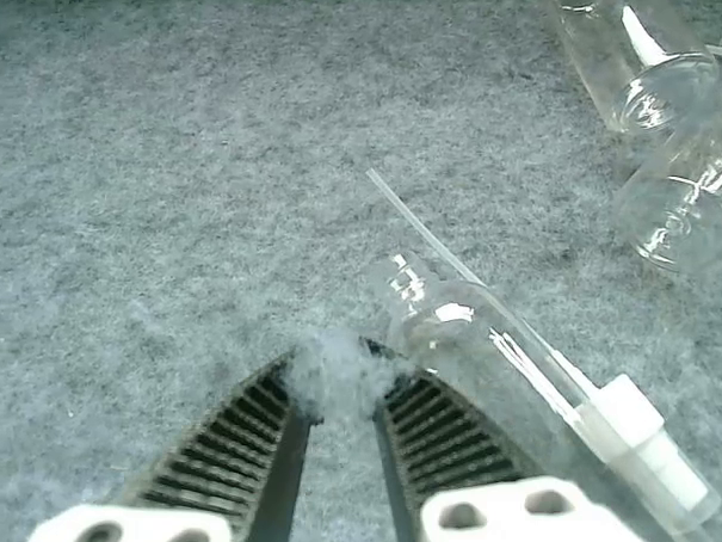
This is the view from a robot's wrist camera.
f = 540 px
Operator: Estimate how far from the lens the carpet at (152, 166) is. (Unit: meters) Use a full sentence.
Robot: The carpet at (152, 166) is at a depth of 0.228 m.
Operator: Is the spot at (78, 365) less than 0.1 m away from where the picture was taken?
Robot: no
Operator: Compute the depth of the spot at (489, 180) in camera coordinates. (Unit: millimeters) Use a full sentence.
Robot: The camera sees the spot at (489, 180) at a depth of 222 mm.
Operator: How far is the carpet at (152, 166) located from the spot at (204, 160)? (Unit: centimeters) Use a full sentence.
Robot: As the crow flies, the carpet at (152, 166) to the spot at (204, 160) is 2.2 cm.
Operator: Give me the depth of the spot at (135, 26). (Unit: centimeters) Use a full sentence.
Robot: Relative to the camera, the spot at (135, 26) sits at a depth of 27.2 cm.
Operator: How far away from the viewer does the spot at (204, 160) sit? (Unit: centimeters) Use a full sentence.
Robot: The spot at (204, 160) has a depth from the camera of 22.9 cm.
